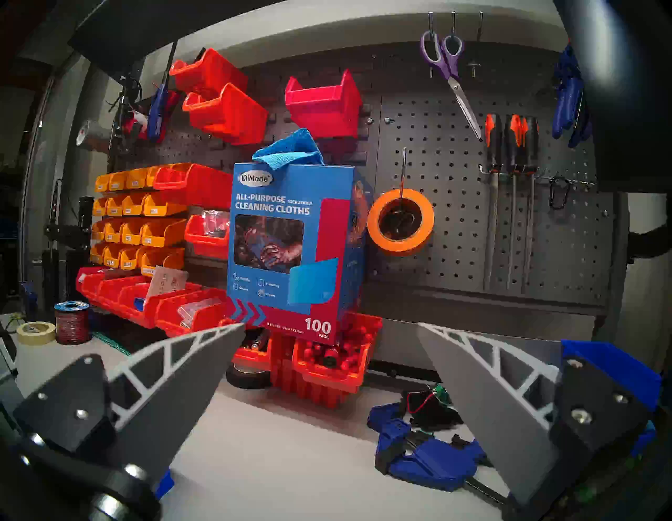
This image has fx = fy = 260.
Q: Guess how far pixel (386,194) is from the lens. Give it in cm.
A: 44.9 cm
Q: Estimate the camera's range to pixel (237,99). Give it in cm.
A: 45.8 cm
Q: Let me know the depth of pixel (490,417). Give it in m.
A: 0.062 m
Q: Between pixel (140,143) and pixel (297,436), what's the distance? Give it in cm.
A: 93.2 cm
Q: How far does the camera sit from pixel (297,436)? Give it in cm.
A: 35.2 cm
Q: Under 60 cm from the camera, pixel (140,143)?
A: no
